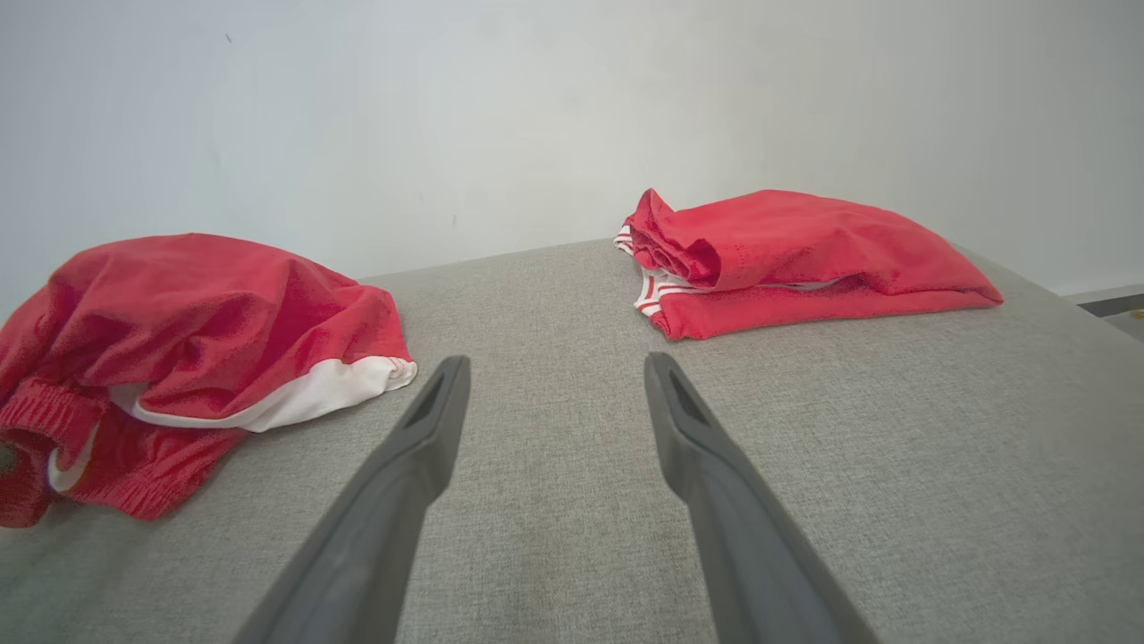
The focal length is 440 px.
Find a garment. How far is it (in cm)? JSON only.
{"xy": [196, 332], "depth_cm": 21.0}
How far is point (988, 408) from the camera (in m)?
0.21
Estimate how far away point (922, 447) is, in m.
0.19
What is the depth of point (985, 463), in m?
0.18
